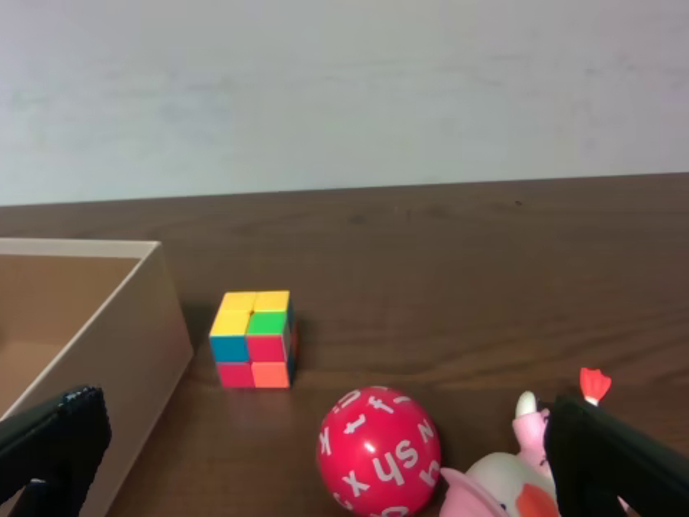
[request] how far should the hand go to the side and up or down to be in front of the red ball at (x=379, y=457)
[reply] 27mm right, 102mm down.
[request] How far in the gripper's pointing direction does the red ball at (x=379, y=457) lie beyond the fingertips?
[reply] ~85mm.
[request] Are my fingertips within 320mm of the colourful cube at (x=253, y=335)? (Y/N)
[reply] Y.
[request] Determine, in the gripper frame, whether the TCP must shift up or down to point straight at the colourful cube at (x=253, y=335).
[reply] Down.
